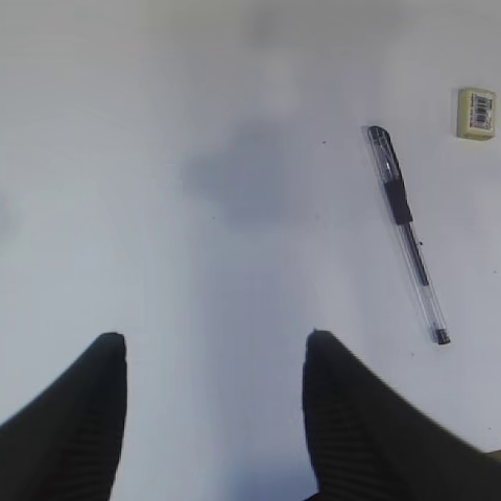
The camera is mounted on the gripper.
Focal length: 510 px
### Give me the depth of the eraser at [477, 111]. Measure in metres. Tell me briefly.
The eraser at [477, 111] sits 0.354 m from the camera.

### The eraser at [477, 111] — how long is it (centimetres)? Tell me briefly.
At its longest, the eraser at [477, 111] measures roughly 3.5 cm.

